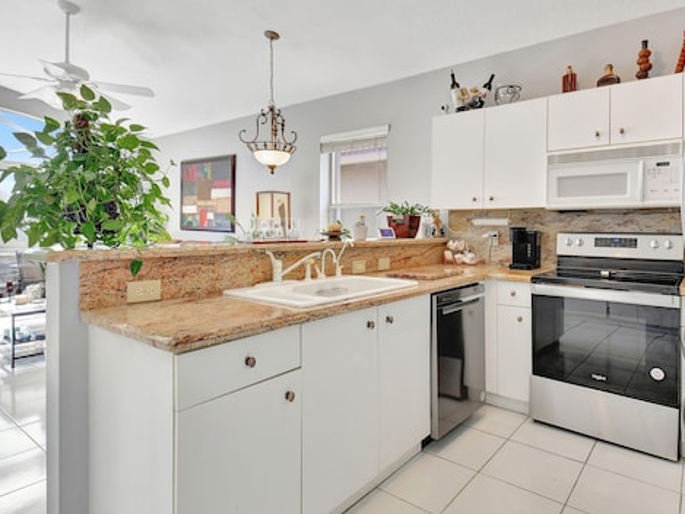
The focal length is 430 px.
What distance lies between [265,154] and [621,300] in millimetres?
2815

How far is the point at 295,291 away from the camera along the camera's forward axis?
7.25 ft

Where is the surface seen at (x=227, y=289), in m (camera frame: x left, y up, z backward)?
(0.53, -0.16, -2.09)

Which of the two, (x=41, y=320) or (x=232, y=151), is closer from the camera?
(x=41, y=320)

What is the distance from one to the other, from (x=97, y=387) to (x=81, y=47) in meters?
4.14

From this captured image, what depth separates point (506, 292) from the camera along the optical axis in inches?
105

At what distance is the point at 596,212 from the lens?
2.90 metres

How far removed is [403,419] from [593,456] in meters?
1.08

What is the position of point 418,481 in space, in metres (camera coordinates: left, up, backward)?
(-0.38, -1.10, -2.04)

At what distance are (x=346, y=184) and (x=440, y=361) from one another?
9.38 ft

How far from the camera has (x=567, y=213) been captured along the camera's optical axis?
305cm

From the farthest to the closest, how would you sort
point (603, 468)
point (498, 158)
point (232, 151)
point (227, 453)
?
point (232, 151) → point (498, 158) → point (603, 468) → point (227, 453)

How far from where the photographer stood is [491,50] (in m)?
3.45

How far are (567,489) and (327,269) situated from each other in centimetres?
171

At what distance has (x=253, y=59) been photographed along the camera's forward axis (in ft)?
13.7

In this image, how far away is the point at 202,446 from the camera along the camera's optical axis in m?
1.28

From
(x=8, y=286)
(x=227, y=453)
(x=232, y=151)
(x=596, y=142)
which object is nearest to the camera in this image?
(x=227, y=453)

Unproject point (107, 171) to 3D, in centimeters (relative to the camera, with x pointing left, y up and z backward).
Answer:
(81, 30, -163)

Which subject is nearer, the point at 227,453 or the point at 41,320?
the point at 227,453

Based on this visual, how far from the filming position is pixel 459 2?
2856 millimetres

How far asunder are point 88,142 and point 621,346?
104 inches

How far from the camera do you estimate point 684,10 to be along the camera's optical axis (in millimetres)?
2657

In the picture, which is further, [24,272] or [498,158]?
[24,272]
